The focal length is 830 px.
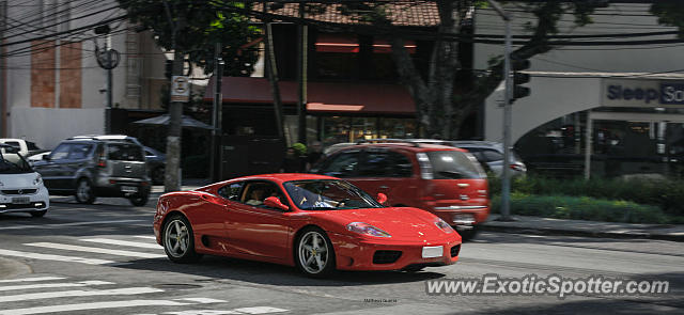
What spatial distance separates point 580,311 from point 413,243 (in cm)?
218

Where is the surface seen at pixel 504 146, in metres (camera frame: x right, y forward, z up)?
(3.78, 19.31, 0.25)

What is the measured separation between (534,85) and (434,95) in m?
9.63

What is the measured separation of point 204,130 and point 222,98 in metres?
5.25

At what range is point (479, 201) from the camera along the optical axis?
14.5 m

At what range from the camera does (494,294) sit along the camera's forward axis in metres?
8.70

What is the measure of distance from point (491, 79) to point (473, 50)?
10007mm

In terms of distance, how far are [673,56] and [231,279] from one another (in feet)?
85.1

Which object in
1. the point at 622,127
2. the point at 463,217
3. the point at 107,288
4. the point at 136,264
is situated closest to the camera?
the point at 107,288

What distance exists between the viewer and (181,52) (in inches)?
948

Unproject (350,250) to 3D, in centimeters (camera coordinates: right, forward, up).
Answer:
(9, 925, -103)

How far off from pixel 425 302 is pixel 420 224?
1.72m

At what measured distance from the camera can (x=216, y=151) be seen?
3003 centimetres

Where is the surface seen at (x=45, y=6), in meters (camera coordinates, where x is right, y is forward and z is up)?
(-17.12, 48.09, 8.70)

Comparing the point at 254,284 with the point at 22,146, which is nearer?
the point at 254,284

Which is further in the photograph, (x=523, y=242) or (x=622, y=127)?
(x=622, y=127)

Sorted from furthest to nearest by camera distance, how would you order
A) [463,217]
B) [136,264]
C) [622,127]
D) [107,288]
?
1. [622,127]
2. [463,217]
3. [136,264]
4. [107,288]

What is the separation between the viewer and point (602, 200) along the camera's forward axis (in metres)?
21.5

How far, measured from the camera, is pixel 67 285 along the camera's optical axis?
30.7 feet

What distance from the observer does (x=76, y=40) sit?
147 feet

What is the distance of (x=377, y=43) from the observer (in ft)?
117

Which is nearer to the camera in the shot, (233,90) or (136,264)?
(136,264)

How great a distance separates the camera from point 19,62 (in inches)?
1928
